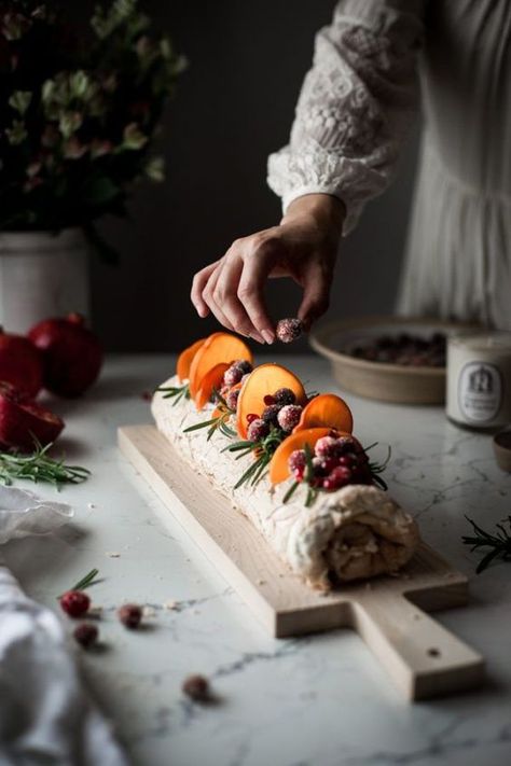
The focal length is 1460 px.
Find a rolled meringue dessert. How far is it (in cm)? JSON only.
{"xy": [284, 462], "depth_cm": 119.0}
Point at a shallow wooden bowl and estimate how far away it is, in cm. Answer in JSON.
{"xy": [382, 372], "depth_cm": 158.4}
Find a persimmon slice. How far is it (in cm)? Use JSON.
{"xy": [262, 389], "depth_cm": 129.0}
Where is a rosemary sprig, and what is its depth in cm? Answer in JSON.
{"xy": [259, 453], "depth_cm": 124.2}
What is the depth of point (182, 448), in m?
1.38
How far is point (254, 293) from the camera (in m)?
1.24
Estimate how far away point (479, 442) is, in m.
1.50
